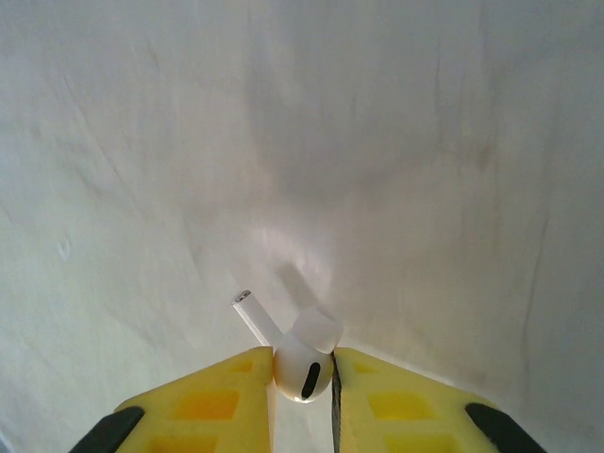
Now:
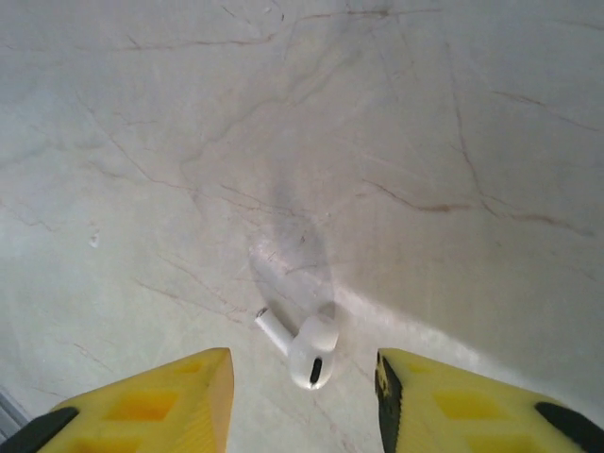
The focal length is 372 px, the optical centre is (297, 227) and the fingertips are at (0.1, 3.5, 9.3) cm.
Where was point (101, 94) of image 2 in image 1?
[98, 96]
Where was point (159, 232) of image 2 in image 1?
[145, 274]
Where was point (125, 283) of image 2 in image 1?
[95, 305]
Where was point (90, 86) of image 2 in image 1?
[86, 83]
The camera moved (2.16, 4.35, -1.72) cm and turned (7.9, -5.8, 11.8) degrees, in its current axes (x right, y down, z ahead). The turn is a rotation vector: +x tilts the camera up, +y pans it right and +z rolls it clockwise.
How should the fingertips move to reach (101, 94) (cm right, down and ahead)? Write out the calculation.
Same point in image 1: (98, 96)
Lens distortion: small
With the camera's turn undone = (98, 96) rotated by (-7.9, 5.8, -11.8) degrees = (133, 192)
Parallax in y = 192 - 94 = 98 px
Pixels from centre = 192 - 227 = -35 px
Depth = (focal length × move down - pixels from centre × move ahead) / parallax = (372 × 4.35 - (-35) × (-1.72)) / 98 = (1618.2 - 60.2) / 98 = 1558 / 98 = 15.9 cm
Right of the camera ≈ -8.5 cm
Down from the camera ≈ -5.8 cm
From the fingertips = (right, down, depth) - fingertips = (-8.5, -5.8, 15.9) - (0.1, 3.5, 9.3) = (-8.6, -9.3, 6.6) cm
Between the fingers? no
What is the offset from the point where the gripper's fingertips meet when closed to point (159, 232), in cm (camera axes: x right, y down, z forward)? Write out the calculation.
Same point in image 1: (145, 274)
Lens distortion: small
With the camera's turn undone = (145, 274) rotated by (-7.9, 5.8, -11.8) degrees = (201, 351)
Parallax in y = 351 - 232 = 119 px
Pixels from centre = 351 - 227 = 124 px
Depth = (focal length × move down - pixels from centre × move ahead) / parallax = (372 × 4.35 - 124 × (-1.72)) / 119 = (1618.2 - (-213.28)) / 119 = 1831.48 / 119 = 15.4 cm
Right of the camera = (x - centre x) × depth / focal length = (159 - 297) × 15.4 / 372 = -5.7 cm
Down from the camera = (y - centre y) × depth / focal length = (232 - 227) × 15.4 / 372 = 0.2 cm
From the fingertips = (right, down, depth) - fingertips = (-5.7, 0.2, 15.4) - (0.1, 3.5, 9.3) = (-5.8, -3.3, 6.1) cm
Between the fingers? no
